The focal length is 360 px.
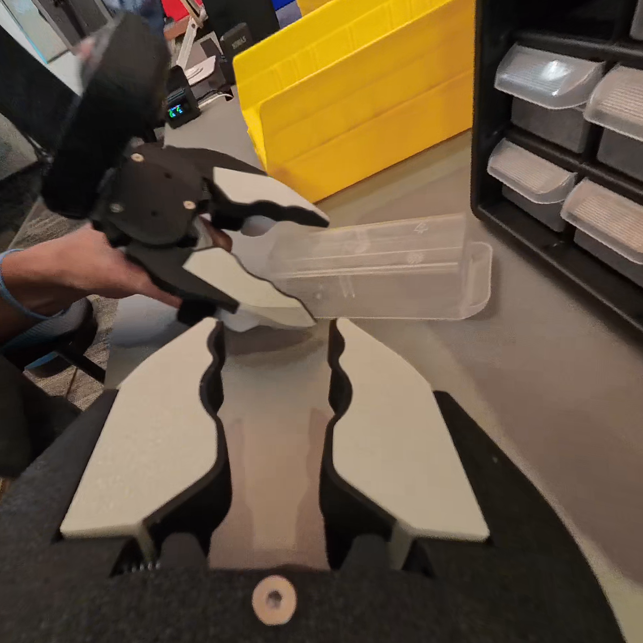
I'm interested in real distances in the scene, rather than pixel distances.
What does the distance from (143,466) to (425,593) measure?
0.175 feet

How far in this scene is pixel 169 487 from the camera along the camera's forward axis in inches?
2.45

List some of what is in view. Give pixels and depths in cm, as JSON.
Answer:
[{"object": "cabinet", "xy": [501, 209], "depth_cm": 26.1}, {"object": "drawer", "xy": [384, 265], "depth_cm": 22.6}]

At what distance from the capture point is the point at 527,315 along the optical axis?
224 mm

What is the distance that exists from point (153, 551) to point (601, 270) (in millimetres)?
238

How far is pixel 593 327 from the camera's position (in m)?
0.21

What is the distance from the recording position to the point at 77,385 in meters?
1.38

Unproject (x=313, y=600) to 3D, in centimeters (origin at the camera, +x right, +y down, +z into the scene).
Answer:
(-0.1, 3.8, 4.6)

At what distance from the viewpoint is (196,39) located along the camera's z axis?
142.7 cm

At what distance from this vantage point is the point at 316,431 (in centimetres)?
21.0

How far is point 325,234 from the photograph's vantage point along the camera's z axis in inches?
10.29

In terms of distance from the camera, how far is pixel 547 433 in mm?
179

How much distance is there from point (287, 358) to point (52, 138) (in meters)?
1.19

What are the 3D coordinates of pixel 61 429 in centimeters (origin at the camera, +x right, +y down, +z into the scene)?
(-24.1, 10.0, 29.6)

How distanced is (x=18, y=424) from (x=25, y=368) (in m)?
1.66
